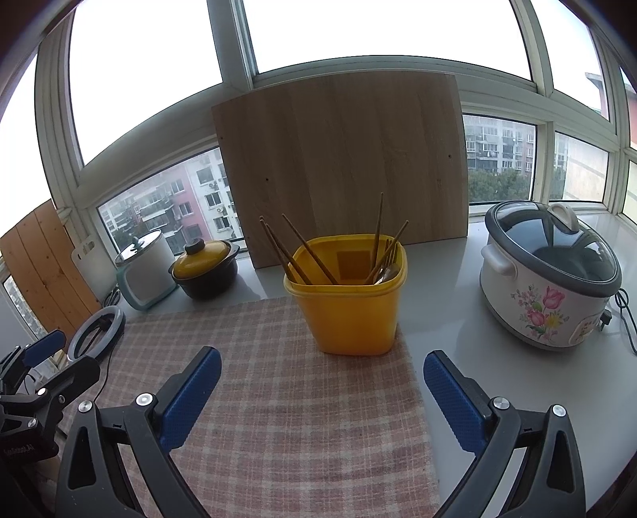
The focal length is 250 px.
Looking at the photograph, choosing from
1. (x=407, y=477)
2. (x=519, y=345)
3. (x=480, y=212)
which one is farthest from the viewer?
(x=480, y=212)

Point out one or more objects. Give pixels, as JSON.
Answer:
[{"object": "flowered rice cooker", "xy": [550, 279]}]

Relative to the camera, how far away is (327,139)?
17.65 inches

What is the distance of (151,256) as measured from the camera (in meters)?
0.519

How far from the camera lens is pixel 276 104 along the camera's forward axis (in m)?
0.409

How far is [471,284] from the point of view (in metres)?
0.413

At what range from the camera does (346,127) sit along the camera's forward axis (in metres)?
0.435

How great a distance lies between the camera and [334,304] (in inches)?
10.69

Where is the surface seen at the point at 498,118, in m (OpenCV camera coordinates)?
(0.520, -0.460, 0.456)

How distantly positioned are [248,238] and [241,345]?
265 millimetres

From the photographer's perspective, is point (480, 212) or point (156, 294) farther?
point (480, 212)

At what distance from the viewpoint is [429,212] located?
1.706 feet

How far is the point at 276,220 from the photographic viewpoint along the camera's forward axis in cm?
53.8

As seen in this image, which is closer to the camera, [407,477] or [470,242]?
[407,477]

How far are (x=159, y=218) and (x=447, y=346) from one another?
83.2 centimetres

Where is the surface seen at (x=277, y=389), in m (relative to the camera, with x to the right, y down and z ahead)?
(-0.061, 0.163, 0.320)

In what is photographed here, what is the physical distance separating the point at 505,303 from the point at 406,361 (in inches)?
6.83

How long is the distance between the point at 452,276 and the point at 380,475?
38.5cm
